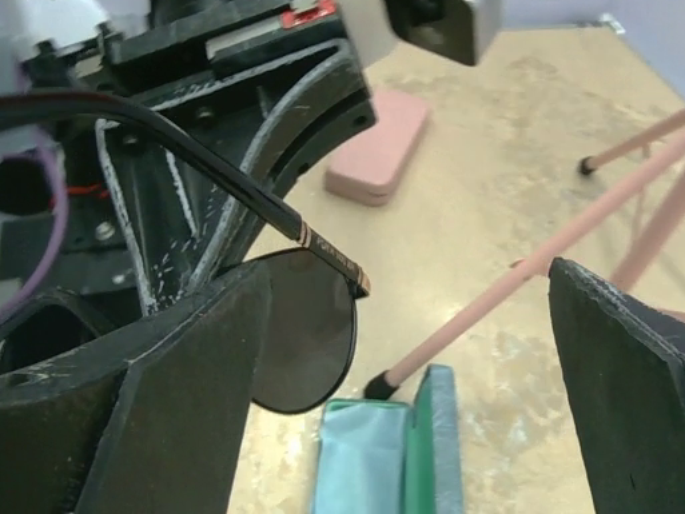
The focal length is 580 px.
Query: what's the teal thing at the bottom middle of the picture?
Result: an open case or box
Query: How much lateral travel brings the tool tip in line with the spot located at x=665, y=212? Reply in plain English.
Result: Around 18.8 cm to the right.
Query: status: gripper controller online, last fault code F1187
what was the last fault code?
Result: the last fault code was F1187.
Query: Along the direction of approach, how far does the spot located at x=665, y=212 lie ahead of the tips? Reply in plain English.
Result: 20.1 cm from the fingertips.
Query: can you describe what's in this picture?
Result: a close-up view past black gripper parts shows dark-lensed glasses above a pale, worn surface, with an open container, a pink case and some pink rods or legs around them.
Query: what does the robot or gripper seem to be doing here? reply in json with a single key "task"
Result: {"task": "handling a pair of dark-lensed glasses, maybe to put them in or take them out of a case"}
